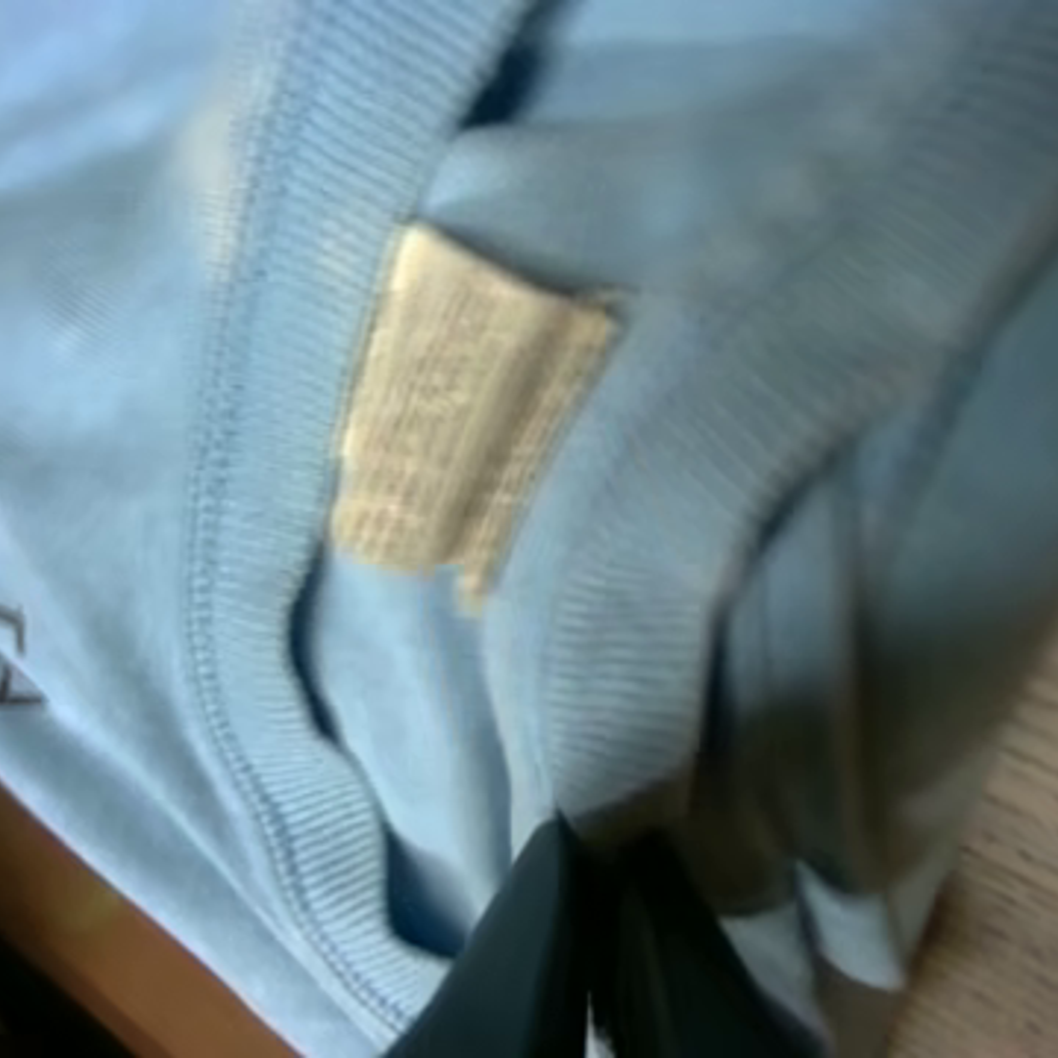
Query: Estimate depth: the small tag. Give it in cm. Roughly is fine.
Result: 10 cm.
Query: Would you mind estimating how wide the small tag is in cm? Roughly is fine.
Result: 2 cm.
